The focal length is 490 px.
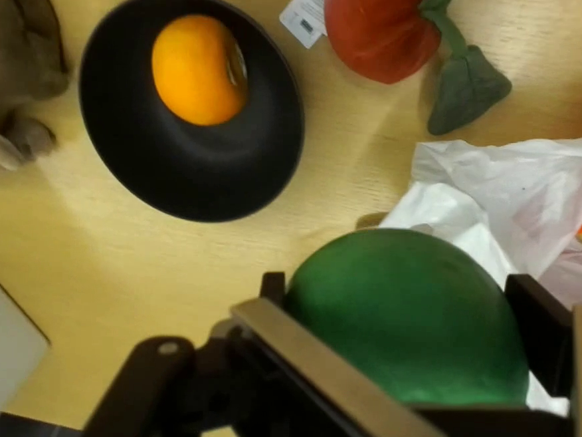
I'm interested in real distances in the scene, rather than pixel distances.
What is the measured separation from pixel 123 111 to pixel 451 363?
1.158 ft

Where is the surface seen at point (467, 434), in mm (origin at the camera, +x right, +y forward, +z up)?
(31, 85, -38)

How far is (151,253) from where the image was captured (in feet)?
1.699

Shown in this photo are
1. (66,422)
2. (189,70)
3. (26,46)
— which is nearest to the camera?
(189,70)

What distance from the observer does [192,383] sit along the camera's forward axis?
0.349 feet

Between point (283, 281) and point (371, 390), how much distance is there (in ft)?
0.215

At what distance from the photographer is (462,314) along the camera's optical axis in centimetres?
12.5

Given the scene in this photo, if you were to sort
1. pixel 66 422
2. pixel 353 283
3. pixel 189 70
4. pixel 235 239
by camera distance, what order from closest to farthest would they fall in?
pixel 353 283
pixel 189 70
pixel 235 239
pixel 66 422

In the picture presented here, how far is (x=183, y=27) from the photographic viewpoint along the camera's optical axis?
331mm

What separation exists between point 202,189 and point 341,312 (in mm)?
318

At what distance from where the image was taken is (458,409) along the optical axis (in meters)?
0.092

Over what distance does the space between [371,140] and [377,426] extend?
35.0 centimetres

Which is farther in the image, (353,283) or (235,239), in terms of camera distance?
(235,239)

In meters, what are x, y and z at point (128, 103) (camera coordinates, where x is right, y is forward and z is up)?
(-0.131, 0.402, 0.093)

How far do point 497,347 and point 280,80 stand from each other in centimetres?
29.5

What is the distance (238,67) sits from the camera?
35.4 cm

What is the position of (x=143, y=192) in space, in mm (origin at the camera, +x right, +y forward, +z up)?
(-121, 405, 21)

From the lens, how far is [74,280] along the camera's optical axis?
21.97 inches

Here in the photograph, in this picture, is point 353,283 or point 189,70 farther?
point 189,70

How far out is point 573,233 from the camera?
345 millimetres

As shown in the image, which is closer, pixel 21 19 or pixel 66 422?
pixel 21 19

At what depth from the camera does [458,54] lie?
30.3 cm

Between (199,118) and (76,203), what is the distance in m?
0.234
